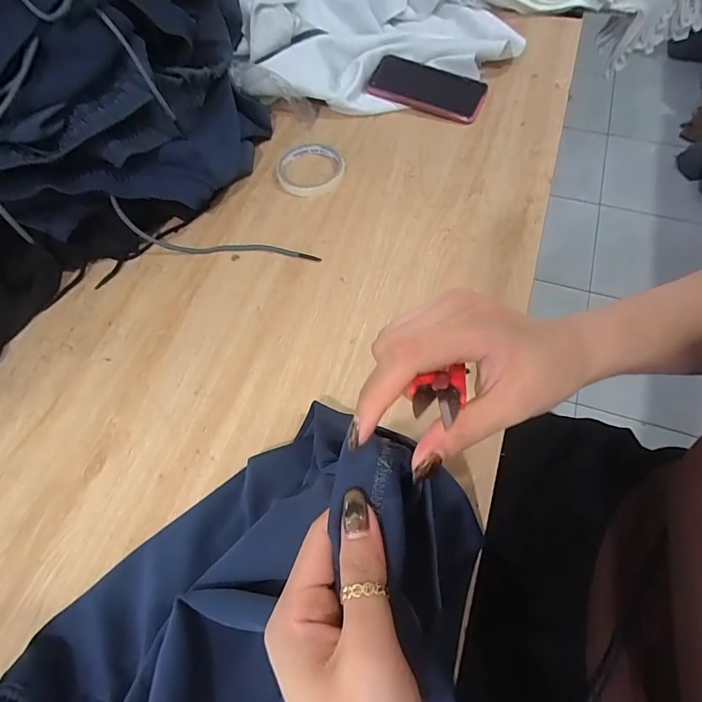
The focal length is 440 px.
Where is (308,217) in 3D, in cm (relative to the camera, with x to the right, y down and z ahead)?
(-5.3, -16.6, 54.4)

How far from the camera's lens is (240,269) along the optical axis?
51.5cm

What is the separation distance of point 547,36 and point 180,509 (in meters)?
0.829

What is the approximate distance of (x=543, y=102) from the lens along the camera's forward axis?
2.020 feet

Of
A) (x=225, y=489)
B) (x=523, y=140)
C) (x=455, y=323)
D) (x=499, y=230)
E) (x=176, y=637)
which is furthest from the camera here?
(x=523, y=140)

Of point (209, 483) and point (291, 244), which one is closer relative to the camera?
point (209, 483)

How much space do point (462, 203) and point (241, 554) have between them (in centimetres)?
45.3

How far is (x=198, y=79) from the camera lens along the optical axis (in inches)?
19.55

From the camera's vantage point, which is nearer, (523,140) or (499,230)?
(499,230)

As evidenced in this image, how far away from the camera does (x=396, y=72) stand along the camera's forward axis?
0.638m

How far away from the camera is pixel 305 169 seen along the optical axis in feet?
1.936

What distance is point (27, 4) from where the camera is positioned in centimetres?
37.5

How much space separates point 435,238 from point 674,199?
59.63 inches

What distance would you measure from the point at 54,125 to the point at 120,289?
171 mm

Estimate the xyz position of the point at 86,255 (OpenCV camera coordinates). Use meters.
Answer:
(-0.313, -0.113, 0.518)

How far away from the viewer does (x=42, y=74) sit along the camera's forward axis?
404 millimetres

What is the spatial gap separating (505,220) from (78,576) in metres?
0.564

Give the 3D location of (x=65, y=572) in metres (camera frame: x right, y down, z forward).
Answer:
(-0.242, 0.188, 0.371)

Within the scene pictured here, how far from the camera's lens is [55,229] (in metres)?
0.475

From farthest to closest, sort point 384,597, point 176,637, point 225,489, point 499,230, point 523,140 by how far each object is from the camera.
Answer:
point 523,140 → point 499,230 → point 225,489 → point 176,637 → point 384,597

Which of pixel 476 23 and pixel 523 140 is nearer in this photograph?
pixel 523 140

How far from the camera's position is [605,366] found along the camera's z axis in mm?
234

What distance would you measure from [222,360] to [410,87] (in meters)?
0.487
